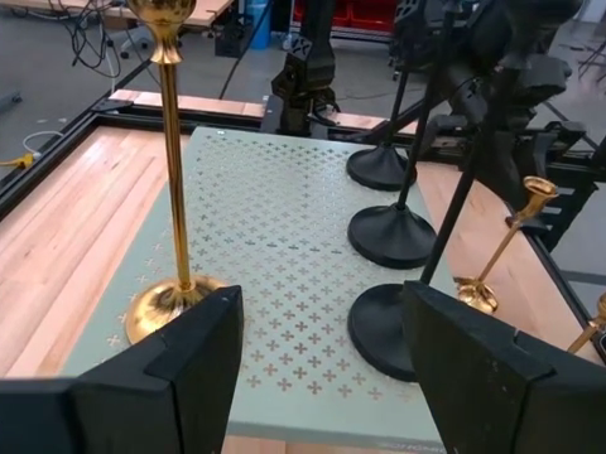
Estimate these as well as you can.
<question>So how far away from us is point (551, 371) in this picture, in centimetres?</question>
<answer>Approximately 6.2 centimetres</answer>
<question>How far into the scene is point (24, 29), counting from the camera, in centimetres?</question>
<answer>Approximately 371.9 centimetres</answer>
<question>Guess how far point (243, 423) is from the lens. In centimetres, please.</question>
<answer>Approximately 20.0 centimetres</answer>
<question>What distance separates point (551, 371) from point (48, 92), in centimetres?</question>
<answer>Approximately 338.7 centimetres</answer>
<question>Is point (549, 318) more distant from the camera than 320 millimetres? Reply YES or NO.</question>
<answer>YES</answer>
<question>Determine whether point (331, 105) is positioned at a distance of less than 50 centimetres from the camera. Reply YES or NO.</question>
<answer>NO</answer>
